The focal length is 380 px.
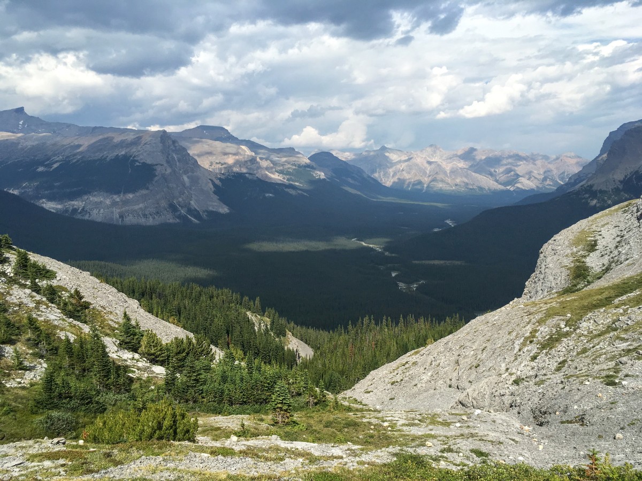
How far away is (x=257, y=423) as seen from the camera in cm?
5612

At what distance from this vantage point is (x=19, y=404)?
173 feet

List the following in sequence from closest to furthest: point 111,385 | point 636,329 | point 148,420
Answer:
point 148,420 → point 636,329 → point 111,385

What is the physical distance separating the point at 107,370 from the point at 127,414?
3002cm

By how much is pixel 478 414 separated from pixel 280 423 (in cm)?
2732

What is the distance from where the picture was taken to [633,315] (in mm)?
51969

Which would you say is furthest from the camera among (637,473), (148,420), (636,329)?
(636,329)

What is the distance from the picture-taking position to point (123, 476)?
27.8 m

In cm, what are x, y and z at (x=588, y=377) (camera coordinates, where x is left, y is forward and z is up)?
(-3130, 4438, -1607)

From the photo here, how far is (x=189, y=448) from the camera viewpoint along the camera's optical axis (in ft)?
117

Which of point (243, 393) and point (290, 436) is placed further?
point (243, 393)

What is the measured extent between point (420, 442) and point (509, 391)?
2012cm

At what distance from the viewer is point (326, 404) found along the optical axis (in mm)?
72375

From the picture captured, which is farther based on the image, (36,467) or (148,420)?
(148,420)

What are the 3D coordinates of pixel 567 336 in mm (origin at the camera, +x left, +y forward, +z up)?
(-36636, 56219, -14329)

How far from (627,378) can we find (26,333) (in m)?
95.5

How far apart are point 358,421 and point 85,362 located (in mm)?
51051

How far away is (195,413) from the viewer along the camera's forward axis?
2383 inches

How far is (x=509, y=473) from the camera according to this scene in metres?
28.5

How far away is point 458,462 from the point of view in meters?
33.1

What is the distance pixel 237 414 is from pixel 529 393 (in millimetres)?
46871

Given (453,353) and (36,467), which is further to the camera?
(453,353)

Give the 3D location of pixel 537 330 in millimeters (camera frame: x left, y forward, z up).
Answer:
(-35393, 61812, -14620)
